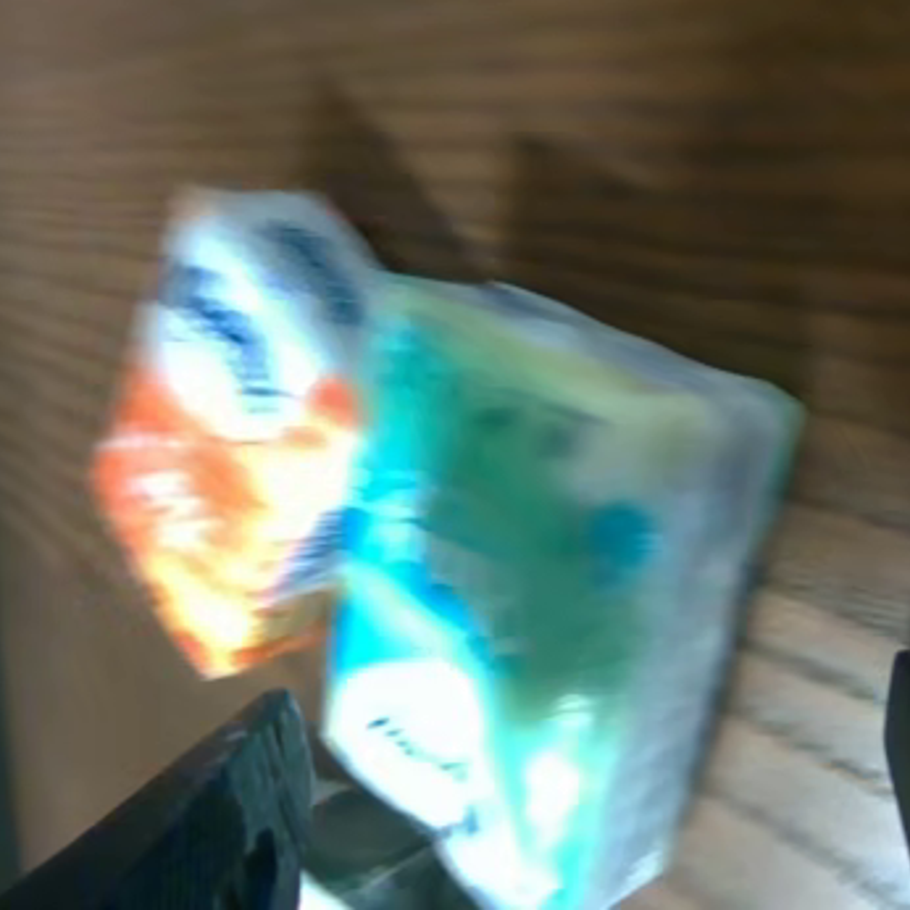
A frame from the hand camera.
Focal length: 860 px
On the wrist camera, does the arm need to shift up or down to be pointed dead at the orange Kleenex tissue pack at pixel 224,453?
Answer: Up.
hmm, the orange Kleenex tissue pack at pixel 224,453... left of my hand or right?
Answer: Left.
Give the fingertip-relative position of the packet at pixel 574,458, gripper frame. (in inches)
Answer: Right by 0.0 in; up by 1.2 in; forward by 0.3 in.
Forward distance along the tool axis, fingertips to the orange Kleenex tissue pack at pixel 224,453? (in inches)
Answer: 1.9 in.
